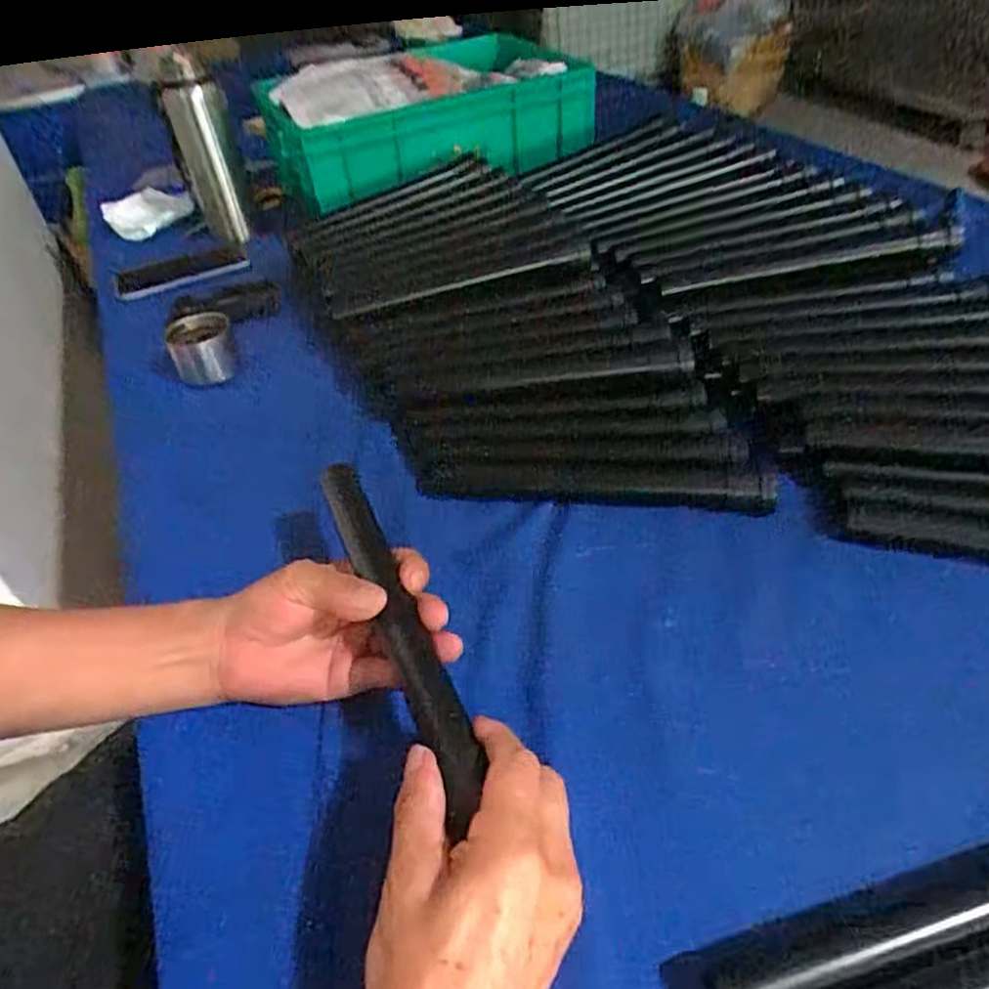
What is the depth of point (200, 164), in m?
0.82
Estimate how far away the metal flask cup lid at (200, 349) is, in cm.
68.1
